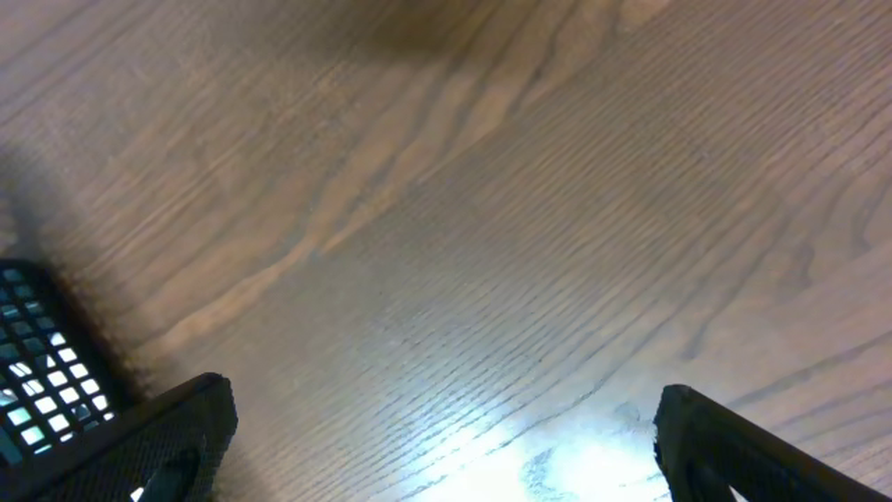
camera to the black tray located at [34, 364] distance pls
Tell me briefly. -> It's roughly 26.0 centimetres from the lens.
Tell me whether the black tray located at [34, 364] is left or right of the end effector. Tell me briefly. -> Left, no doubt.
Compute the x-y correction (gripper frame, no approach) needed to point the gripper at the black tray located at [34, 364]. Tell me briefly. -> You'd move 23.7 centimetres to the left and 9.8 centimetres down.
